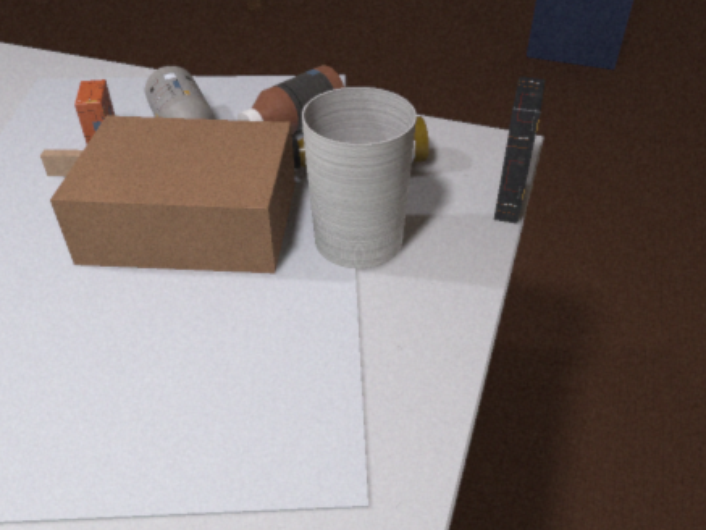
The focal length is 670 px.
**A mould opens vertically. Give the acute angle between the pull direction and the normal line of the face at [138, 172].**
0°.

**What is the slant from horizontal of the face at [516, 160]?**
90°.

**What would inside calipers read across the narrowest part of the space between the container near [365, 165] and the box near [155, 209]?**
1.0 inches.

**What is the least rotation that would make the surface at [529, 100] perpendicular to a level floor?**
89°.

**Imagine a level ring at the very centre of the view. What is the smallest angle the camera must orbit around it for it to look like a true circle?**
48°.

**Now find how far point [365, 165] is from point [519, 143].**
6.0 inches.

